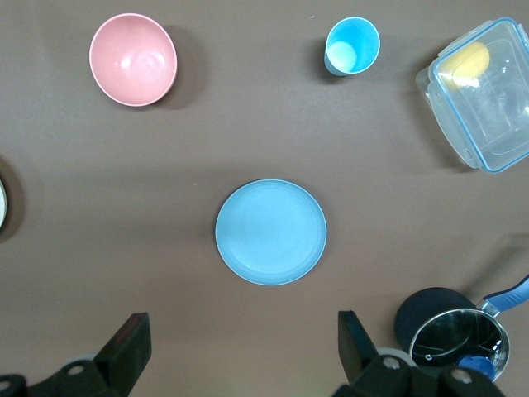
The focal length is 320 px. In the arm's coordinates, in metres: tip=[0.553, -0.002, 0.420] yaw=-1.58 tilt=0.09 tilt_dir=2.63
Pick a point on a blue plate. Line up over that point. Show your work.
Blue plate: at (270, 231)
Spot straight below the gripper: (268, 186)
Gap right in the image ~ 0.004 m
Gap up in the image ~ -0.085 m
Image right, in the arm's axes = (cos(yaw), sin(yaw)) = (cos(-1.58), sin(-1.58)) = (-0.009, -1.000)
Image up, in the arm's axes = (-sin(yaw), cos(yaw)) = (1.000, -0.009)
Move = gap right * image right + gap up * image up = 0.004 * (-0.009, -1.000) + (-0.085) * (1.000, -0.009) = (-0.085, -0.003) m
New position = tip + move = (0.553, -0.002) + (-0.085, -0.003) = (0.468, -0.005) m
Distance to move = sqrt((-0.085)**2 + (-0.003)**2) = 0.085 m
Already lined up (within 0.02 m)? 0.085 >= 0.02, so no
